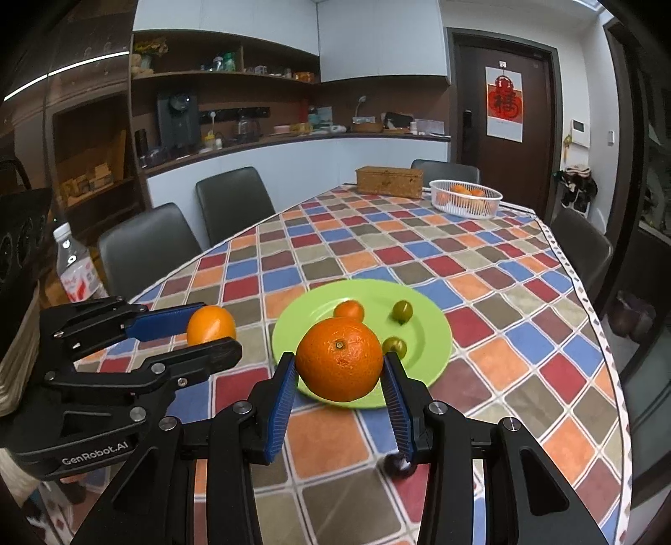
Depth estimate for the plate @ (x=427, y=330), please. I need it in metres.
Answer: 0.315 m.
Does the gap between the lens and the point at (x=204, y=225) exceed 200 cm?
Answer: Nope.
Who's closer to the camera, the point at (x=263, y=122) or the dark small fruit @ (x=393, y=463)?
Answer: The dark small fruit @ (x=393, y=463).
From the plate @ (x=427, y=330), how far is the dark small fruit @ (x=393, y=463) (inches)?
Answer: 7.0 in.
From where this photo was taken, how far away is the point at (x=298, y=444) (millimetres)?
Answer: 212 mm.
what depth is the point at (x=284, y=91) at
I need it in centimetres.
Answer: 172.0 cm.
